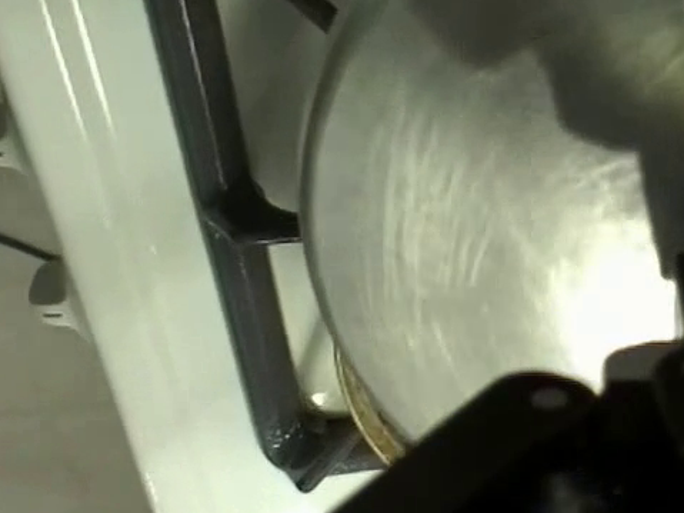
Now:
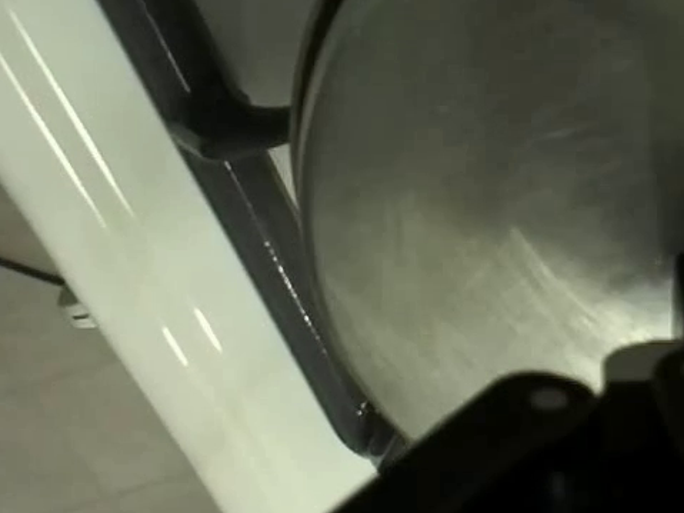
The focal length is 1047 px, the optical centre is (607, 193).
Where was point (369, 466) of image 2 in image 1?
[277, 471]
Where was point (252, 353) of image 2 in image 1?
[210, 374]
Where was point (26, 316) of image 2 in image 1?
out of view
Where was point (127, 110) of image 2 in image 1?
[168, 186]
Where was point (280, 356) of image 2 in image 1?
[232, 379]
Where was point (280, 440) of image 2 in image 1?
[213, 442]
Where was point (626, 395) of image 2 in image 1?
on the gripper
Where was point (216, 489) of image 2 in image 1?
[150, 473]
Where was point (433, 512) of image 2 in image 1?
on the gripper
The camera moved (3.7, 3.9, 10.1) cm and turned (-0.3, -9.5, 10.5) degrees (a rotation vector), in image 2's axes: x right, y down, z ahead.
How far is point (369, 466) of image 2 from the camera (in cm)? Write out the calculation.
In image 1: (277, 471)
Lens distortion: small
With the camera's turn undone = (277, 471) rotated by (0.3, 9.5, -10.5) degrees = (512, 494)
Shift in x = 512 - 369 = 143 px
Pixels from centre = 512 - 607 = -95 px
Depth = (focal length * move right - pixels from centre * move ahead) / shift = (1047 * 3.7 - (-95) * 10.1) / 143 = (3873.9 - (-959.5)) / 143 = 4833.4 / 143 = 33.8 cm
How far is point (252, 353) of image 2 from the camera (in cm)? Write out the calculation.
In image 1: (210, 374)
Lens distortion: small
With the camera's turn undone = (210, 374) rotated by (0.3, 9.5, -10.5) degrees = (434, 411)
Shift in x = 434 - 252 = 182 px
Pixels from centre = 434 - 607 = -173 px
Depth = (focal length * move right - pixels from centre * move ahead) / shift = (1047 * 3.7 - (-173) * 10.1) / 182 = (3873.9 - (-1747.3)) / 182 = 5621.2 / 182 = 30.9 cm
